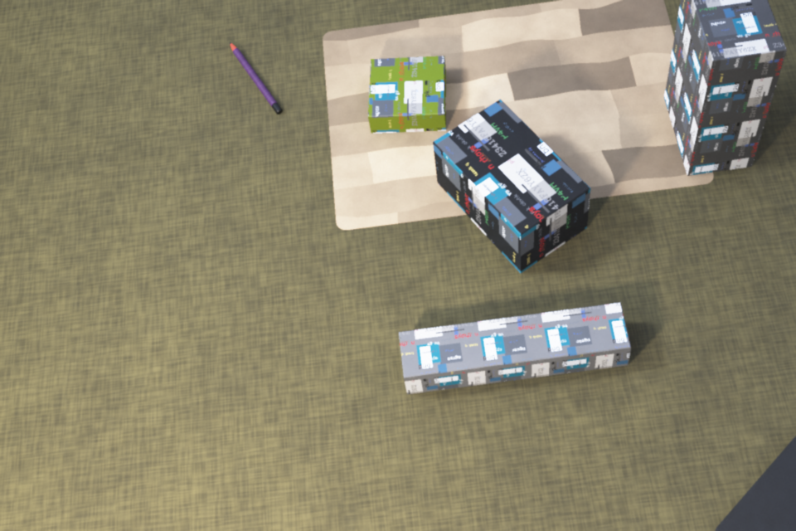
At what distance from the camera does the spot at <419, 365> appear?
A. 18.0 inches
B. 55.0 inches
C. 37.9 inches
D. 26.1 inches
C
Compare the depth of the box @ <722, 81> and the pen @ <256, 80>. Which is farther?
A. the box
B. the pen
B
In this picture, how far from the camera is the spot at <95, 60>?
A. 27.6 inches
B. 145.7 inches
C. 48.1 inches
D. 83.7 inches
C
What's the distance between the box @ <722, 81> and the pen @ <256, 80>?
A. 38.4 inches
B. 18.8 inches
B
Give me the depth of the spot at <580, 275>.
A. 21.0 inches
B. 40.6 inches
B
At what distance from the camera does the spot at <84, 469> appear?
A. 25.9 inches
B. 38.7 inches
B
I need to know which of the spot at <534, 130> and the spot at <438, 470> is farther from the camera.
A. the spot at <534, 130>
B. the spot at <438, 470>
A
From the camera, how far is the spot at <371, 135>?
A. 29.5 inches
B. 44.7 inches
B
